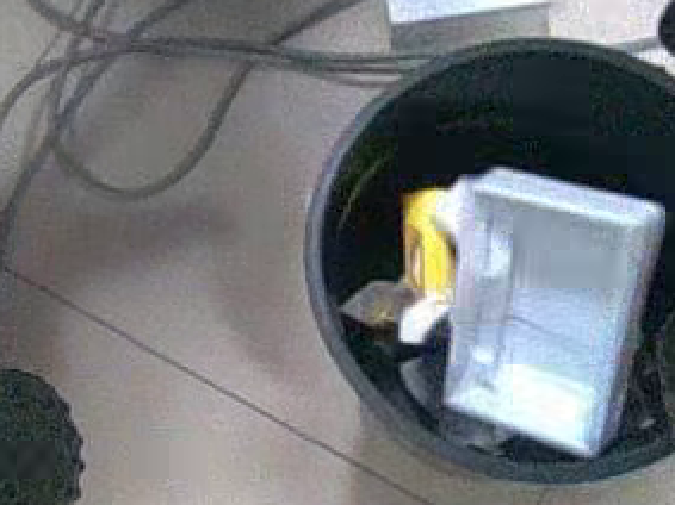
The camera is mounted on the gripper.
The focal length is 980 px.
In this image, which is closer: the surface at (84, 313) or the bin at pixel (361, 172)?
the bin at pixel (361, 172)

Give the 3D distance separating the white box at pixel (547, 315) and the bin at pixel (361, 172). Roughly is fine.
13cm

The surface at (1, 206) closer than the white box at pixel (547, 315)? Yes or no?
no

How long would a straight line from the surface at (13, 27) to the surface at (506, 494) be? Roughly is fine.
56cm

Estimate how far from the lens the surface at (437, 20) is. Roughly is fine.
79cm

Distance from camera: which is greater, the surface at (506, 494) or the surface at (13, 27)?
the surface at (13, 27)

